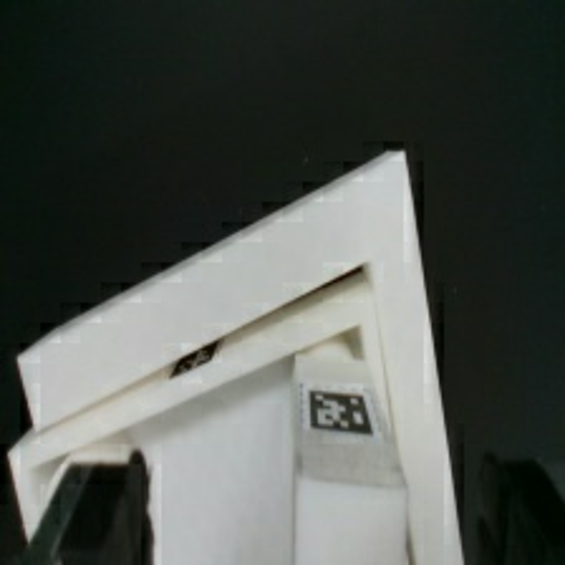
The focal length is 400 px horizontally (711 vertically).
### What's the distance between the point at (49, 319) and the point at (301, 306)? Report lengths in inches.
5.0 inches

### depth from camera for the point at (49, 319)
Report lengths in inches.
7.8 inches

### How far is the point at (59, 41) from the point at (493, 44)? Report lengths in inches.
7.9 inches

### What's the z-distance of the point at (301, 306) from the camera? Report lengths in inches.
6.8 inches

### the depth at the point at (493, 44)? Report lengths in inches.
7.1 inches

